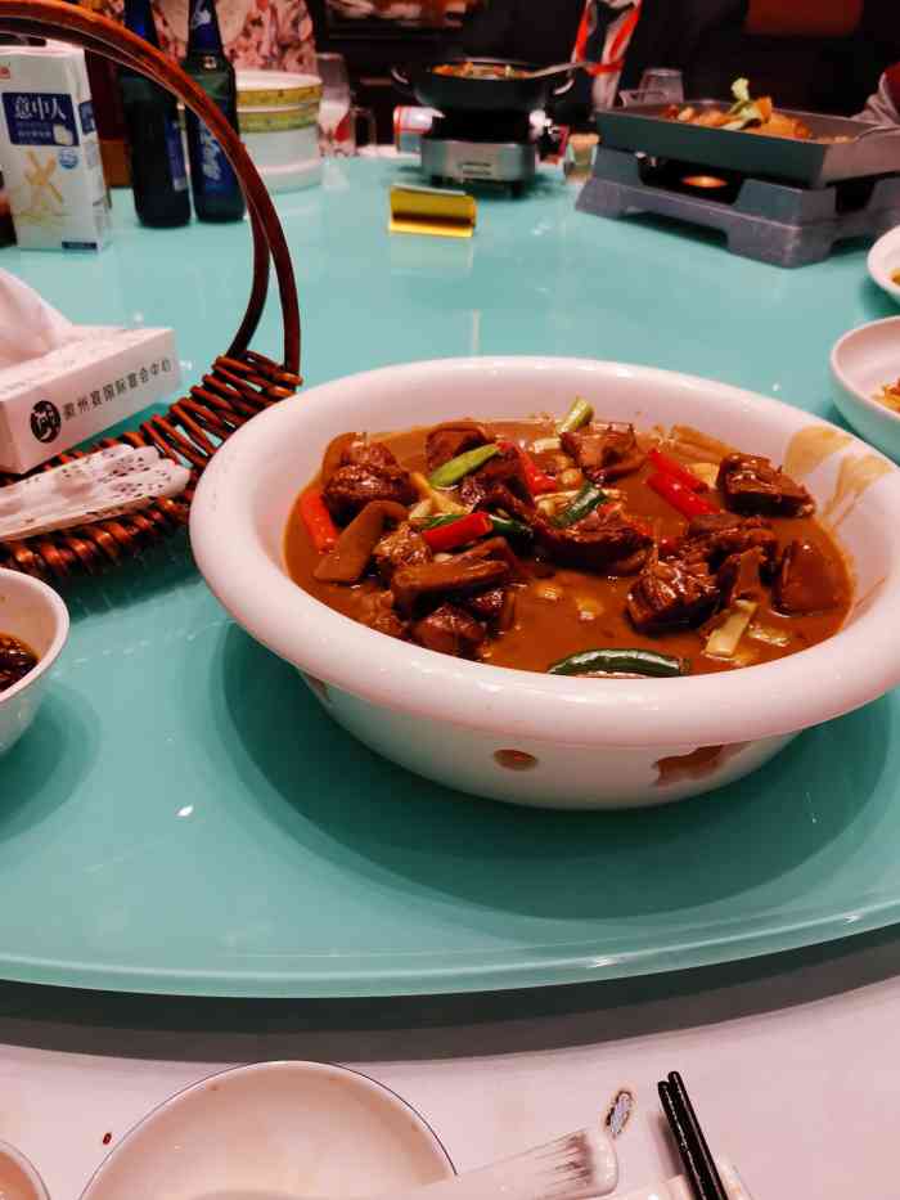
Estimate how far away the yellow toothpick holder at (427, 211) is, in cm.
119.8
